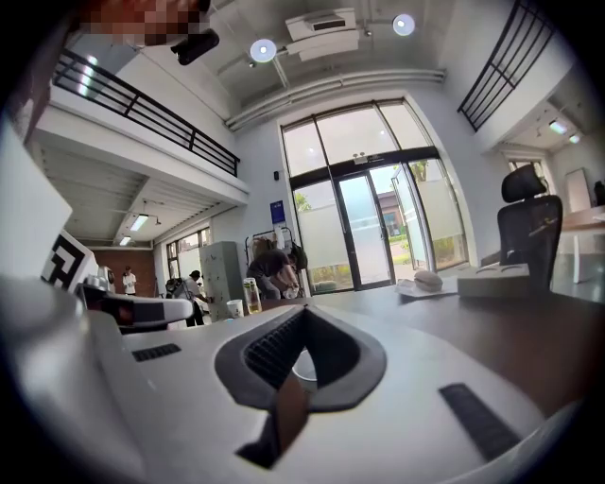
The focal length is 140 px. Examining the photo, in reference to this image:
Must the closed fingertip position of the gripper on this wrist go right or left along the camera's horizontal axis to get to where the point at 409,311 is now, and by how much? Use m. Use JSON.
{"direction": "right", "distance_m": 0.335}

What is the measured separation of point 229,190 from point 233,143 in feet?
5.923

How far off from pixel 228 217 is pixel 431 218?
14.613 feet

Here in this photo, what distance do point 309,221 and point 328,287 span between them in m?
1.418

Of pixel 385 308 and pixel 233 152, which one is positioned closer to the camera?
pixel 385 308

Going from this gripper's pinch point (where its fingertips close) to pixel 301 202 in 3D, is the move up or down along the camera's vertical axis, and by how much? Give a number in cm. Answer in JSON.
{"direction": "up", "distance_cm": 77.7}

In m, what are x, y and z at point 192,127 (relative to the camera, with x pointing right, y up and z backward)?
(-2.152, 2.083, -1.876)

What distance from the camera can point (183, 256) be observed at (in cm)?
423.6

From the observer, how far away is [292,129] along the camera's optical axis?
3.231 meters

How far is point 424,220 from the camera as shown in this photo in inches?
85.66

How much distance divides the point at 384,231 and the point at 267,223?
2.320m

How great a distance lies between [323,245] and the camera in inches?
111.28

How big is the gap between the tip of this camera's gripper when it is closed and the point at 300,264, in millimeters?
2229

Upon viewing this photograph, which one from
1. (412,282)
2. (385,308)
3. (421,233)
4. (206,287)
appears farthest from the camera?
(206,287)

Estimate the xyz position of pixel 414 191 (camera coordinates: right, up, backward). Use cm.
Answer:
(211.4, 86.2, -228.2)

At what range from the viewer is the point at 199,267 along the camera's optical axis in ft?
12.829

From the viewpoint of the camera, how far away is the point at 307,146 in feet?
10.057

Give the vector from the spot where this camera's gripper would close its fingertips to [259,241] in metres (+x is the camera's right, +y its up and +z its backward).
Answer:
(-0.819, -0.047, -2.401)

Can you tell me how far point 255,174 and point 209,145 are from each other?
125.0 centimetres

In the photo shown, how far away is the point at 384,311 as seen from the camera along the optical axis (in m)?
0.408

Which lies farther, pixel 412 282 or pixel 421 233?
pixel 421 233

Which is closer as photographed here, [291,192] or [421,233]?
[421,233]

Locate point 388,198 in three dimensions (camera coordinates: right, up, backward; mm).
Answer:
(1758, 777, -2678)

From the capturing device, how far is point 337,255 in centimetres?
272.8

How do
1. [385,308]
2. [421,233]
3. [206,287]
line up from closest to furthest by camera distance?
1. [385,308]
2. [421,233]
3. [206,287]

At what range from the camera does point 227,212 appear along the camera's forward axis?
3.268 meters

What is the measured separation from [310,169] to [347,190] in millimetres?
964
